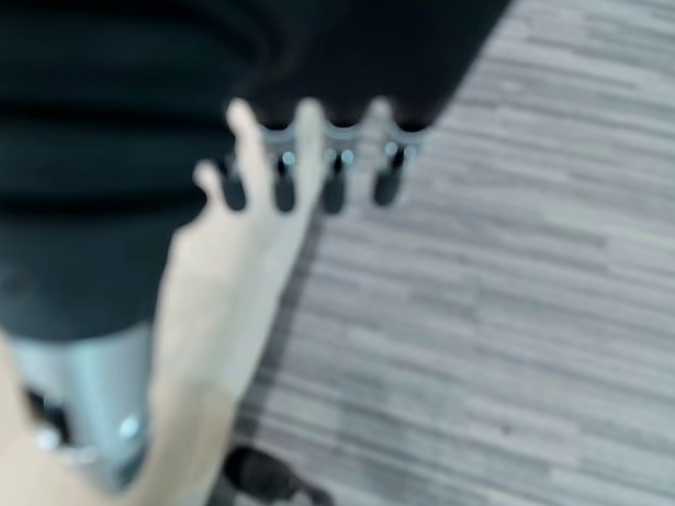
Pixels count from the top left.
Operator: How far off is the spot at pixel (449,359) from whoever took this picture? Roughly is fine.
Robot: Around 60 centimetres.
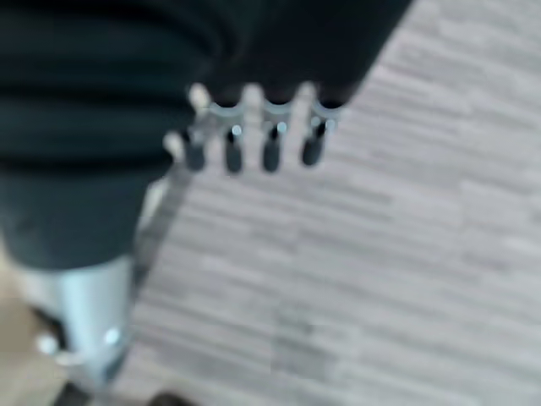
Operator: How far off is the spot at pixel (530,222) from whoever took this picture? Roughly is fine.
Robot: Around 69 centimetres.
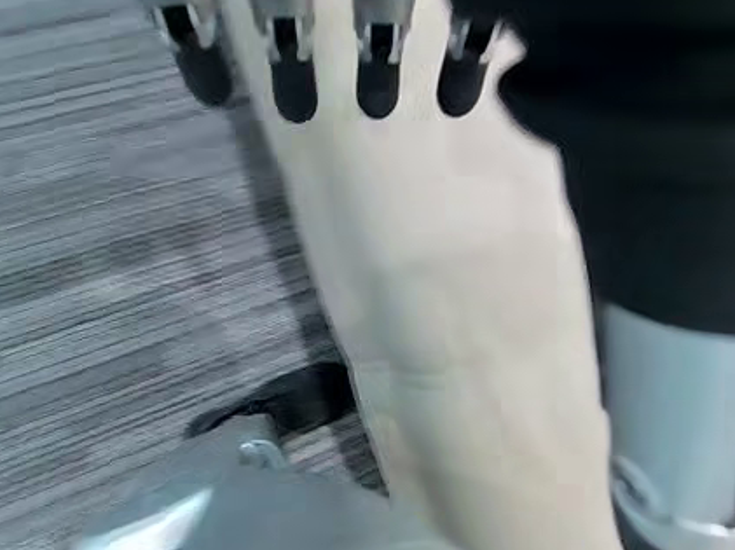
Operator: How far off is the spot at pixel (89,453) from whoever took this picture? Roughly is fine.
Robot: Around 56 centimetres.
